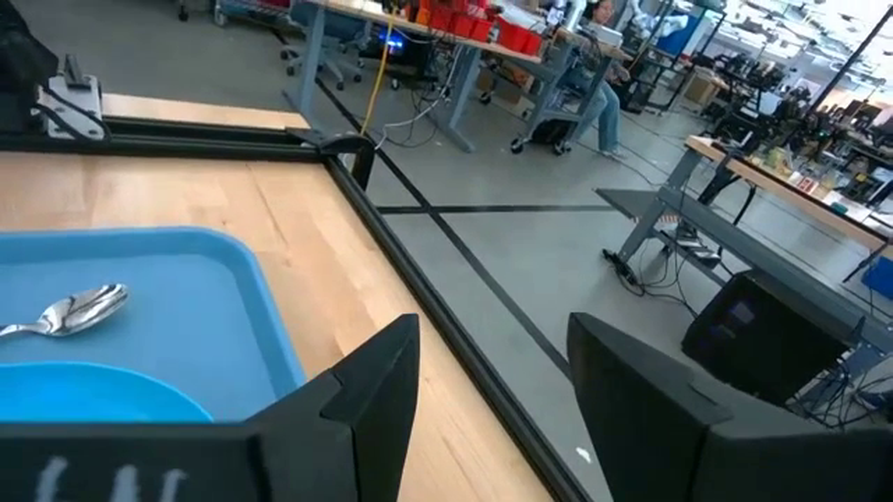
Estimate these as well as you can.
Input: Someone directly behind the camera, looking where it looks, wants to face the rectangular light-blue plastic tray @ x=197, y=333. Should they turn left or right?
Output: left
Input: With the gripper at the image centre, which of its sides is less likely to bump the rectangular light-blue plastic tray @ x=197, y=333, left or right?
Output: right
